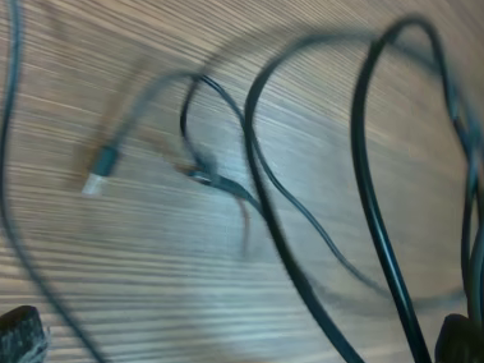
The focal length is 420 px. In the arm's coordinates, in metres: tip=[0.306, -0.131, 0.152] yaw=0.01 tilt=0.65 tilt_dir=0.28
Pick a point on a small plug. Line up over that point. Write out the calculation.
Small plug: at (110, 155)
Spot straight below the gripper: (61, 173)
Error right in the picture ≈ 0.027 m
Error up in the picture ≈ 0.007 m
Picture right, in the arm's axes = (cos(yaw), sin(yaw)) = (cos(0.01), sin(0.01)) = (1.000, 0.010)
Picture up, in the arm's axes = (-sin(yaw), cos(yaw)) = (-0.010, 1.000)
Move = error right * picture right + error up * picture up = 0.027 * (1.000, 0.010) + 0.007 * (-0.010, 1.000) = (0.027, 0.007) m
New position = tip + move = (0.306, -0.131) + (0.027, 0.007) = (0.333, -0.124) m
Length of the move = sqrt(0.027^2 + 0.007^2) = 0.028 m
Lined up already (within 0.02 m)? 0.028 >= 0.02, so no
